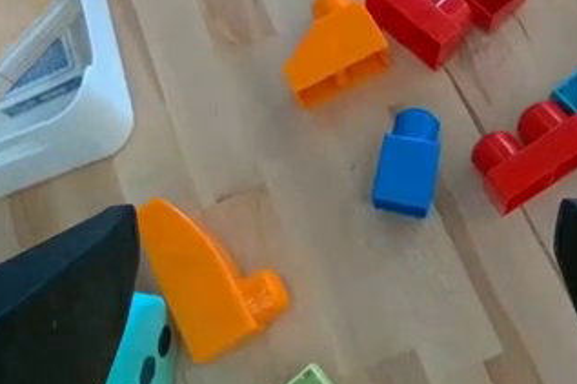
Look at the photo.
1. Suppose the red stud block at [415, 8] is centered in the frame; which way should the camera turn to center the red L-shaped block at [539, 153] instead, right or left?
right
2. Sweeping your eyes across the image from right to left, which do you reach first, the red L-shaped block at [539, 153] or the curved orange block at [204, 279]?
the red L-shaped block
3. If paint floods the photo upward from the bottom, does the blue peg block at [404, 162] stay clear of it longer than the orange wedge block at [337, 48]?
no
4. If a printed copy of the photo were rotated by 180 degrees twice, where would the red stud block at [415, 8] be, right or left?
right
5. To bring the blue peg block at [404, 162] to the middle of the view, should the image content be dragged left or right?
left
